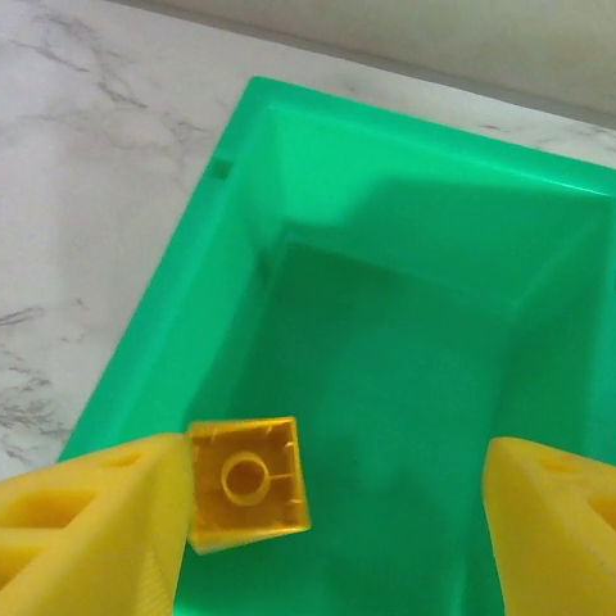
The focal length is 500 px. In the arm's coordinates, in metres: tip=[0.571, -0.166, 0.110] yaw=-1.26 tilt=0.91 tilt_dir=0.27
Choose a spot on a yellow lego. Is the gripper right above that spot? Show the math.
Yellow lego: at (249, 488)
Spot straight below the gripper: (324, 485)
Gap right in the picture ≈ -0.022 m
Gap up in the picture ≈ -0.003 m
Picture right, in the arm's axes = (cos(yaw), sin(yaw)) = (cos(-1.26), sin(-1.26)) = (0.306, -0.952)
Picture up, in the arm's axes = (-sin(yaw), cos(yaw)) = (0.952, 0.306)
Move = gap right * picture right + gap up * picture up = -0.022 * (0.306, -0.952) + (-0.003) * (0.952, 0.306) = (-0.010, 0.020) m
New position = tip + move = (0.571, -0.166) + (-0.010, 0.020) = (0.561, -0.146) m
Distance to move = sqrt((-0.010)^2 + 0.020^2) = 0.022 m
Lined up (within 0.02 m)? 0.022 >= 0.02, so no
